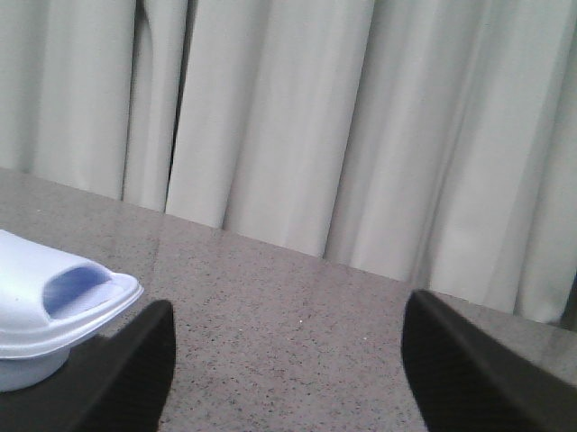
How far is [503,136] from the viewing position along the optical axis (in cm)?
61.7

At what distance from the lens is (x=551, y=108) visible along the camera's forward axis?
598 millimetres

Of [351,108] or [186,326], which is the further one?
[351,108]

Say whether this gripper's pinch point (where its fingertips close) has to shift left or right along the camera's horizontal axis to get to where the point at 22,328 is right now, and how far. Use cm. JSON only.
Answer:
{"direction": "left", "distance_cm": 15.5}

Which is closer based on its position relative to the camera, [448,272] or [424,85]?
[424,85]

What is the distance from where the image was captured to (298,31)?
2.125 feet

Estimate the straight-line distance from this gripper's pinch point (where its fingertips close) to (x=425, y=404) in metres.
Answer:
0.036

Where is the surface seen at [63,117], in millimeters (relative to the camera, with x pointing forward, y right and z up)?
(724, -372, 145)

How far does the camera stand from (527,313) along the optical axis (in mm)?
681

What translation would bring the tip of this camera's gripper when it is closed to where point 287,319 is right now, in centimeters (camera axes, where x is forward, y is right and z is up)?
(36.9, -0.6, -9.2)

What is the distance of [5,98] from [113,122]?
18.7 centimetres

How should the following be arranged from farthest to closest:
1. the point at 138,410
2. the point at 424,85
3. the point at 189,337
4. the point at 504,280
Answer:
the point at 504,280 > the point at 424,85 > the point at 189,337 > the point at 138,410

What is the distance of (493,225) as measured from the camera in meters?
0.642

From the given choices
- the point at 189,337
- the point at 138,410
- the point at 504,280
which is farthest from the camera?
the point at 504,280

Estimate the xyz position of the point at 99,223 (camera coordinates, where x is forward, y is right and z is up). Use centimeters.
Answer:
(61.2, -26.5, -2.4)

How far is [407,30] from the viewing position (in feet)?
2.017

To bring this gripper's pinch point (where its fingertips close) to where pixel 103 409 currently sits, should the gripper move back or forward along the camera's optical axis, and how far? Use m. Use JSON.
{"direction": "back", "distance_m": 0.047}

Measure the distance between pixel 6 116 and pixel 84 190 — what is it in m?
0.173

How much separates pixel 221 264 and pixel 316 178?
0.193 m

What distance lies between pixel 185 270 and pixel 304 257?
0.658 ft

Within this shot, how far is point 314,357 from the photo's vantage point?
0.430 meters

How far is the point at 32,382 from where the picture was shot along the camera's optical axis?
0.310 m

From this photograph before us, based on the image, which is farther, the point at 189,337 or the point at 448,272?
the point at 448,272

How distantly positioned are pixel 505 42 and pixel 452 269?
0.327m

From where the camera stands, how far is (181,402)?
0.334 meters

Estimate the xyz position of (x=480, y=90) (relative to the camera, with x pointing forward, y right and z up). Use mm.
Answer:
(625, 266, 163)

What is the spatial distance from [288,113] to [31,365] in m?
0.480
